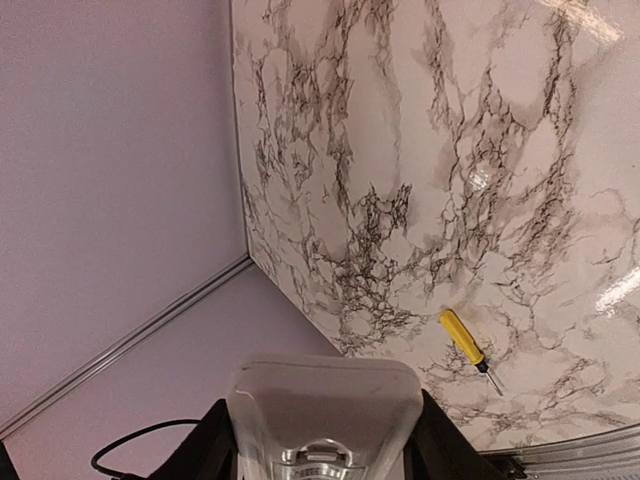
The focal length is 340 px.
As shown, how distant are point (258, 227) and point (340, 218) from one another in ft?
1.010

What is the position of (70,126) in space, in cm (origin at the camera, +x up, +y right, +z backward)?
(15.0, -32.6, -37.0)

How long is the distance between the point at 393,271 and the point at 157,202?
43.5 cm

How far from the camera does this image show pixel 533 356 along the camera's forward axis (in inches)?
12.40

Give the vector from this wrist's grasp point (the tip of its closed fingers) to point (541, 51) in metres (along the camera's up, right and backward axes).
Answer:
(0.175, 0.150, -0.077)

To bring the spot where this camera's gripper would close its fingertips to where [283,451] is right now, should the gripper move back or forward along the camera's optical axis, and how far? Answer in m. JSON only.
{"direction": "back", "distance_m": 0.020}

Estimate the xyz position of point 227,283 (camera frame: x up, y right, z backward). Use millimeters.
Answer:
(-129, -239, -947)

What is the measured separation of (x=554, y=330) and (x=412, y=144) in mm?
235

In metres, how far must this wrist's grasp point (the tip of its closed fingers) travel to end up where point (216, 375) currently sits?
0.801

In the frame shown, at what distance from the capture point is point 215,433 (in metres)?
0.071

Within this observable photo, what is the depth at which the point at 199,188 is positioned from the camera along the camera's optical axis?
651 millimetres

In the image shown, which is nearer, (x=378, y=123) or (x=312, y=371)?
(x=312, y=371)

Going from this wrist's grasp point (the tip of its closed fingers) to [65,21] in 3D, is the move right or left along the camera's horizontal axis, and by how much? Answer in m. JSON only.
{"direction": "left", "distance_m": 0.286}

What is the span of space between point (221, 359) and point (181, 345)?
0.383 feet

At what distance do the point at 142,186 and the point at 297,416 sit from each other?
0.566 meters

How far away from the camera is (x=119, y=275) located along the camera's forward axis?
64.2 centimetres

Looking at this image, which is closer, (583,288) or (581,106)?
(581,106)

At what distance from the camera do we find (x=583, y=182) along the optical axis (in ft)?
0.640

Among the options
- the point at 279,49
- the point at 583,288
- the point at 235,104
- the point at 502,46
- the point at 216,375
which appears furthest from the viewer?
the point at 216,375

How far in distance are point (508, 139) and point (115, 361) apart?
3.181ft

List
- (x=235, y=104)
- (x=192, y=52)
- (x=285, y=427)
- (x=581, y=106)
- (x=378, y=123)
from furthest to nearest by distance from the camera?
(x=235, y=104) > (x=192, y=52) > (x=378, y=123) > (x=581, y=106) > (x=285, y=427)

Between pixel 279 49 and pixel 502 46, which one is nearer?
pixel 502 46

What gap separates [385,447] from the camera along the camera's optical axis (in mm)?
75

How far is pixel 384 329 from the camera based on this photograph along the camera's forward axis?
1.804 feet

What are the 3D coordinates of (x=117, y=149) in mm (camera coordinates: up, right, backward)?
(134, -296, -456)

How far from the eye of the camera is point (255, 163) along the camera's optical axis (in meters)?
0.584

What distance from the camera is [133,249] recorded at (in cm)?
62.7
